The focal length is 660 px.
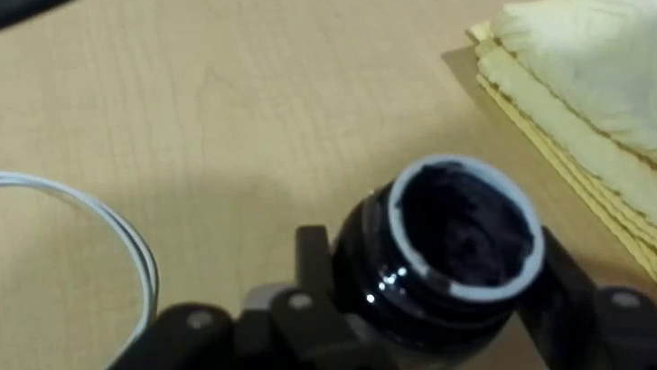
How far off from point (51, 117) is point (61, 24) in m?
0.071

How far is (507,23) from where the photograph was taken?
0.399 metres

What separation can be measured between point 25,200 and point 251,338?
243 millimetres

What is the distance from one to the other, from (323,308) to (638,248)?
0.294 metres

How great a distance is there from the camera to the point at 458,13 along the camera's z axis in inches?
18.08

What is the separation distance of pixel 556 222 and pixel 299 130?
151 millimetres

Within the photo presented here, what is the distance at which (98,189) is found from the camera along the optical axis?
33.4 centimetres

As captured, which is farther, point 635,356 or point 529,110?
point 529,110

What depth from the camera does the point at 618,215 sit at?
0.364 metres

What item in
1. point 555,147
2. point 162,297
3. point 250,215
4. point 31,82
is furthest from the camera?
point 555,147

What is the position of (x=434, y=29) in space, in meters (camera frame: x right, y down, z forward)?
(0.070, -0.103, 0.445)

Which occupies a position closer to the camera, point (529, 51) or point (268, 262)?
point (268, 262)

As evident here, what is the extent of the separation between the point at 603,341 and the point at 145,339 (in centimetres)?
7.7

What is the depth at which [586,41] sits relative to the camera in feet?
1.303

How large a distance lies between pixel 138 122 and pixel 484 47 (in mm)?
216

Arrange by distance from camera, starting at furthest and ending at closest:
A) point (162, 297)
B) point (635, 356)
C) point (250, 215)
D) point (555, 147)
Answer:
point (555, 147) → point (250, 215) → point (162, 297) → point (635, 356)

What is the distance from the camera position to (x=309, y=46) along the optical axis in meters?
0.416

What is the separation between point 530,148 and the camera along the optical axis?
398 mm

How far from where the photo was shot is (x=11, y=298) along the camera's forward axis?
0.962 feet

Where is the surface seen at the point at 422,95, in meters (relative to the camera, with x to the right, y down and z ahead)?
(0.057, -0.055, 0.409)

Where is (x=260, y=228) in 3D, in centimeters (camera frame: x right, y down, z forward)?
(-3.5, 2.2, 33.7)

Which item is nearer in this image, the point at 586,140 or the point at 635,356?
the point at 635,356

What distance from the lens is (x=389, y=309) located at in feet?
0.465
